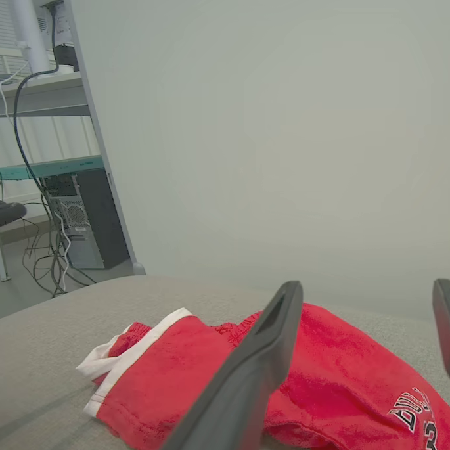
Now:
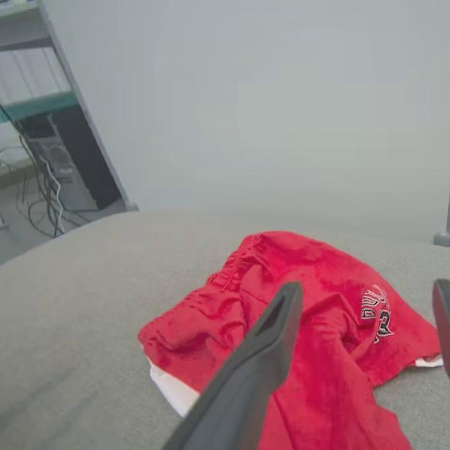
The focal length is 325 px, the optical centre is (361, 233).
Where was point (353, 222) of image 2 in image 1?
[369, 298]
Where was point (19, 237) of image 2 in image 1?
[19, 291]
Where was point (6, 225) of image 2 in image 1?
[9, 279]
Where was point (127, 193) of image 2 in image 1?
[136, 255]
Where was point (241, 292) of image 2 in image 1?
hidden
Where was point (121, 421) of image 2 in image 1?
out of view
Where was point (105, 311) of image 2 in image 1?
[82, 396]
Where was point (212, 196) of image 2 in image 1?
[222, 263]
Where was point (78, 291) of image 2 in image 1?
[57, 367]
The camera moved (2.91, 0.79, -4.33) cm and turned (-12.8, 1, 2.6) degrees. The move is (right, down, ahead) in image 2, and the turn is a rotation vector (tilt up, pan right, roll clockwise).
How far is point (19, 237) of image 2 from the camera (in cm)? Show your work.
In image 1: (19, 291)
Lens distortion: too large to triangulate
Depth ~ 143.5 cm
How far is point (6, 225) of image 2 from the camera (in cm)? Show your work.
In image 1: (9, 279)
Lens distortion: too large to triangulate
Depth ~ 154.2 cm
